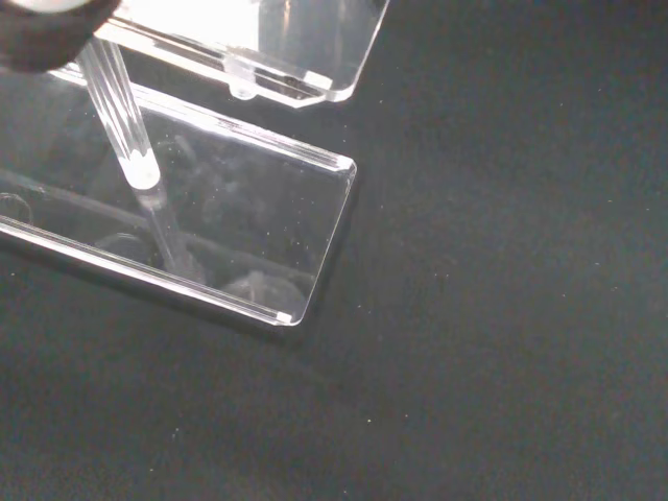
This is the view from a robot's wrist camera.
What's the as-the-crow-flies distance from the surface at (388,213) to the surface at (600,313)?
[A] 234 mm [B] 118 mm
[B]
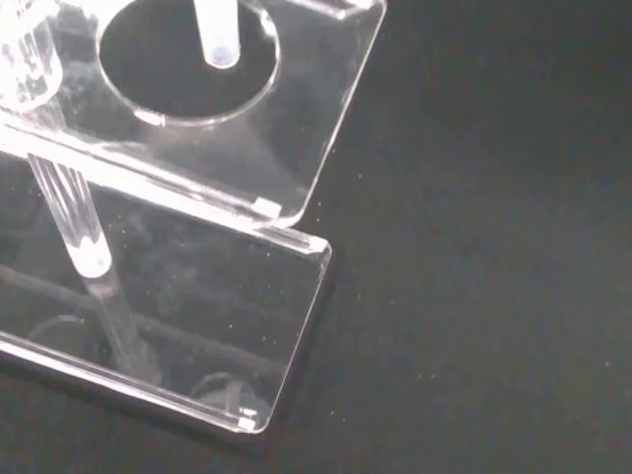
What's the as-the-crow-flies distance from the surface at (579,233) to the surface at (165,135)?
[A] 162 mm [B] 414 mm [C] 259 mm [D] 661 mm
[C]
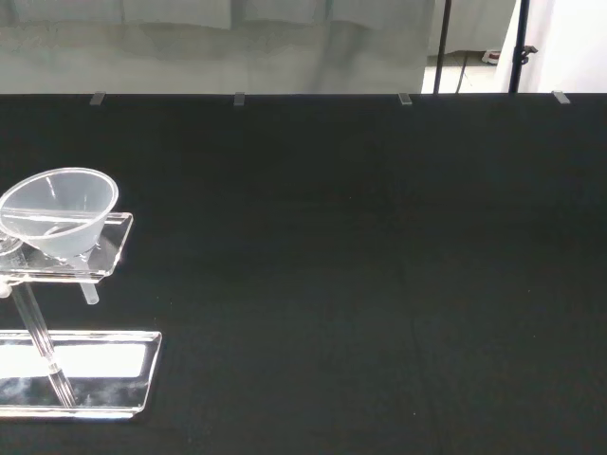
What's the as-the-crow-flies distance from the surface at (233,204) to the surface at (219,412)?
[A] 1336 mm [B] 2704 mm [C] 660 mm [D] 326 mm
[D]
